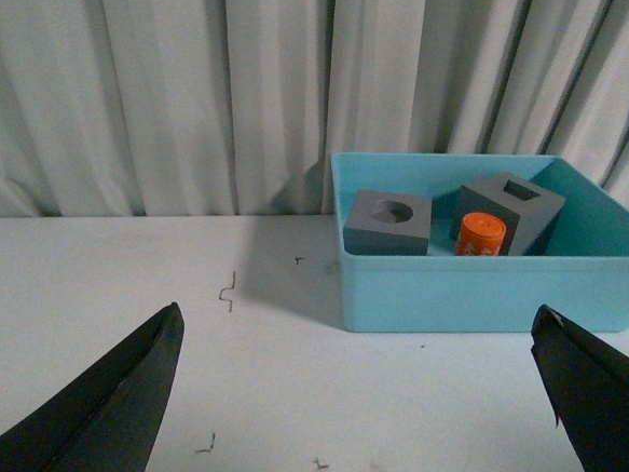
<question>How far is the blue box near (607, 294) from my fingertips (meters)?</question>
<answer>0.41 meters</answer>
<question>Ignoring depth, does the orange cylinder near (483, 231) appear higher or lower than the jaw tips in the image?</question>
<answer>Higher</answer>
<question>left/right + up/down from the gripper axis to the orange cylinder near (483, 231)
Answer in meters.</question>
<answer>Right: 0.17 meters and down: 0.17 meters</answer>
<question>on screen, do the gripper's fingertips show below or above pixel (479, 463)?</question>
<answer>Above</answer>
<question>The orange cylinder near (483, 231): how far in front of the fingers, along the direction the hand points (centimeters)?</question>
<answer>30 centimeters</answer>
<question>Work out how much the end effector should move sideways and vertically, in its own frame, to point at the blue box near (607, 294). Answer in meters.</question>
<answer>Right: 0.28 meters and down: 0.20 meters</answer>
